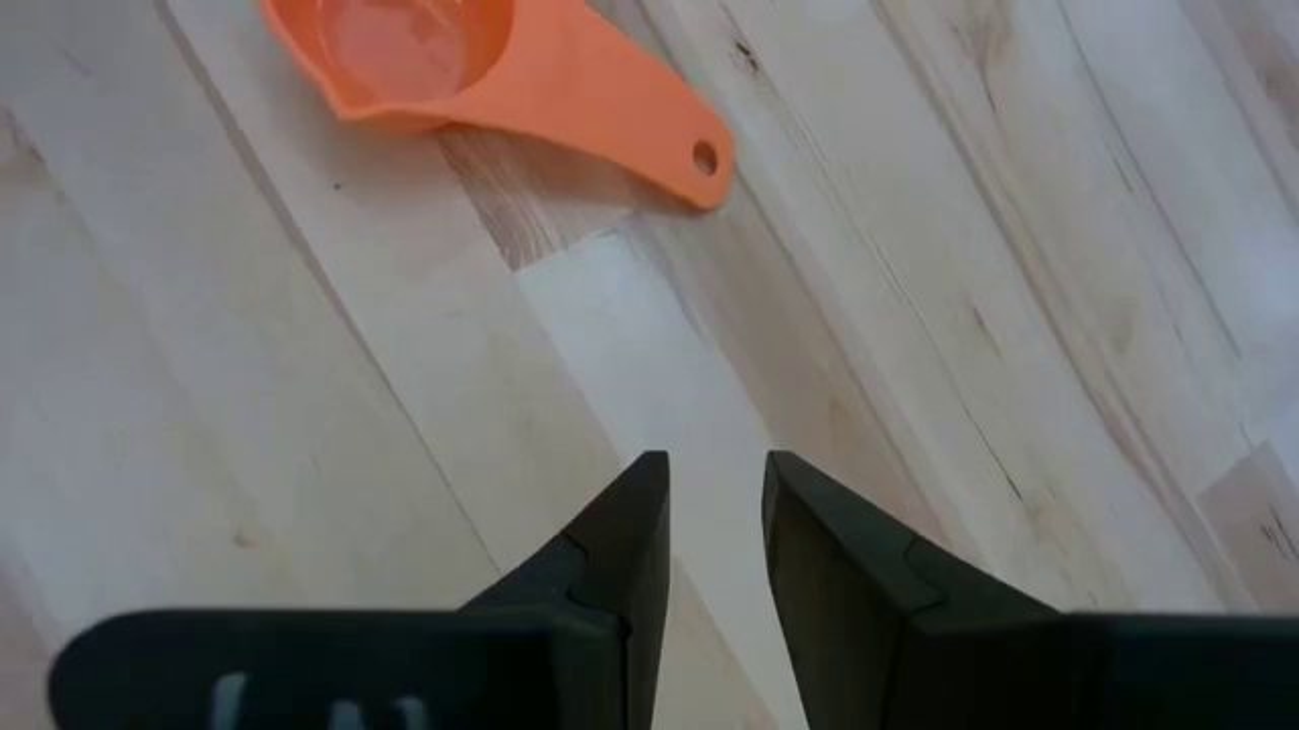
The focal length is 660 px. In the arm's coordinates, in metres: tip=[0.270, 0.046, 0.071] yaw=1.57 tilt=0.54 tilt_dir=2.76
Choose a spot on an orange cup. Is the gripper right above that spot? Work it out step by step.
Orange cup: at (488, 71)
Spot straight below the gripper: (634, 470)
Offset right in the image ≈ -0.043 m
Offset up in the image ≈ 0.099 m
Image right, in the arm's axes = (cos(yaw), sin(yaw)) = (cos(1.57), sin(1.57)) = (0.001, 1.000)
Image up, in the arm's axes = (-sin(yaw), cos(yaw)) = (-1.000, 0.001)
Move = offset right × image right + offset up × image up = -0.043 × (0.001, 1.000) + 0.099 × (-1.000, 0.001) = (-0.099, -0.043) m
New position = tip + move = (0.270, 0.046) + (-0.099, -0.043) = (0.171, 0.003) m
Distance to move = √((-0.099)² + (-0.043)²) = 0.108 m
Lined up (within 0.02 m)? 0.108 ≥ 0.02, so no
